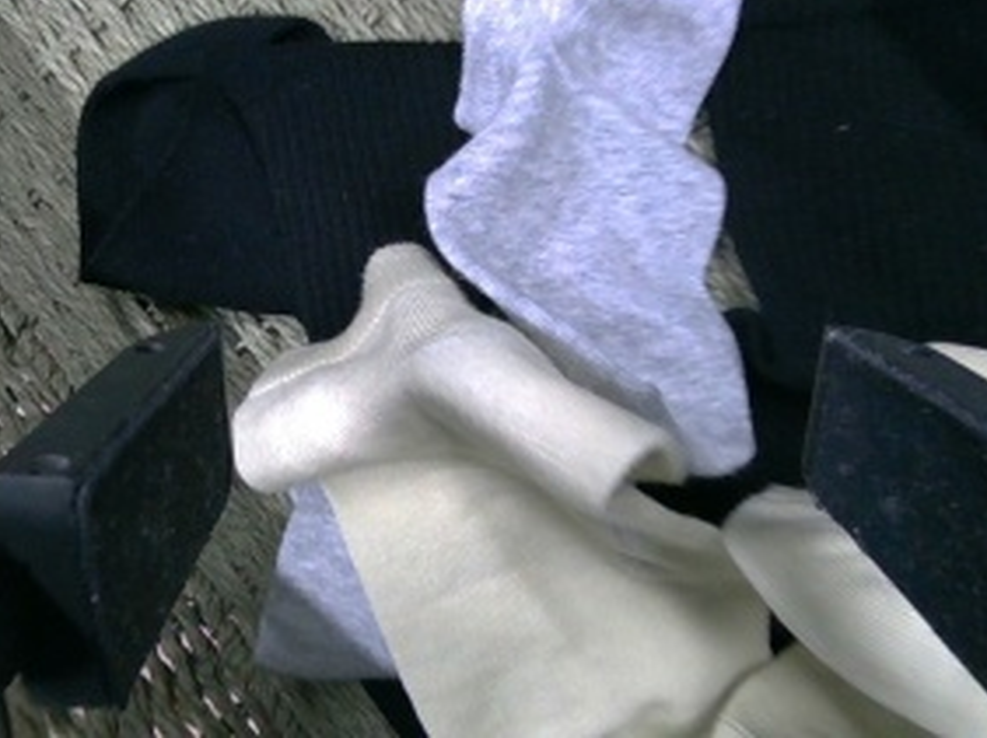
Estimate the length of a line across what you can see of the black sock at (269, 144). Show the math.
True span ≈ 7.5 cm
Edge pixels: (240, 310), (292, 17)
Apparent span = √((292 − 240)² + (310 − 17)²) = 298 px
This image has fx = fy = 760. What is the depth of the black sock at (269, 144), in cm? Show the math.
Distance from the camera = focal length × true span / apparent span = 760 × 7.5 / 298 = 19.1 cm
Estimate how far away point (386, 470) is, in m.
0.154
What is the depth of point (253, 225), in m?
0.185
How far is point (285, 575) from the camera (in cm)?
16.1
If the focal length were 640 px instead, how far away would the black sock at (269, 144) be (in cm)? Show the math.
Distance from the camera = focal length × true span / apparent span = 640 × 7.5 / 298 = 16.1 cm
